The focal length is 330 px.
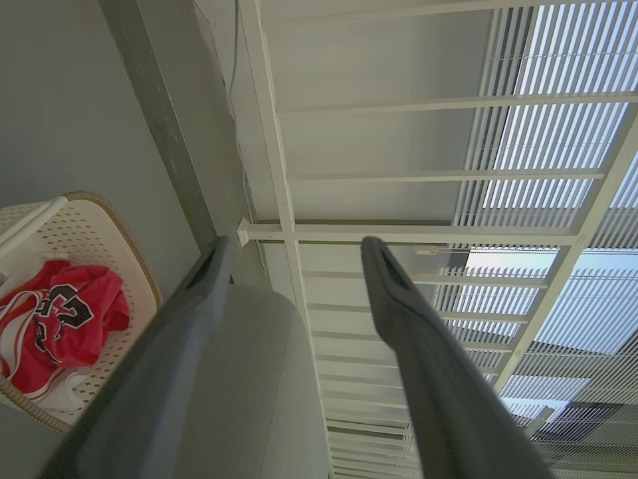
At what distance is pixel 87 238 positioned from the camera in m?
0.43

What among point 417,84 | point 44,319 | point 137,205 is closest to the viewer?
point 44,319

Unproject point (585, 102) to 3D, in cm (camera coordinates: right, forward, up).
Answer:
(60.3, 76.3, 31.1)

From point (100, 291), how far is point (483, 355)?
4.513ft

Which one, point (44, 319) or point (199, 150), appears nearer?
point (44, 319)

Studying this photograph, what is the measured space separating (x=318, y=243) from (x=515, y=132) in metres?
0.74

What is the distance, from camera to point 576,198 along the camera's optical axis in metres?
0.94

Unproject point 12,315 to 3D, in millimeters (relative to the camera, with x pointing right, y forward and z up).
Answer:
(-384, 363, -97)

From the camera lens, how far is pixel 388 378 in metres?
1.57

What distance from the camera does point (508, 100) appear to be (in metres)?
0.78

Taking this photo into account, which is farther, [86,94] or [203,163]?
[203,163]

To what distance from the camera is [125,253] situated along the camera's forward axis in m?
0.46

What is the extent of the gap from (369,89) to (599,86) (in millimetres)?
541

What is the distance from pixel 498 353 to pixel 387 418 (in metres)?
0.79

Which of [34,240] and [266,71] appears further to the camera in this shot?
[266,71]

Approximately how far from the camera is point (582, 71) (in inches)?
29.82

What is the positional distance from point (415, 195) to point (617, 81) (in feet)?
1.75

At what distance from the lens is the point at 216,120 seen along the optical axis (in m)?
0.88

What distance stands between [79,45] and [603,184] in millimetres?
1170

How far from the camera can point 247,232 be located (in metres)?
1.07

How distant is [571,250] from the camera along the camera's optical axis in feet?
3.13

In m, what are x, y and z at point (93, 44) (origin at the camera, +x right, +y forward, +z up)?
(-0.403, 0.521, 0.351)

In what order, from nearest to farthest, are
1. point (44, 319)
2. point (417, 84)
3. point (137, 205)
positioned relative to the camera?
point (44, 319)
point (137, 205)
point (417, 84)
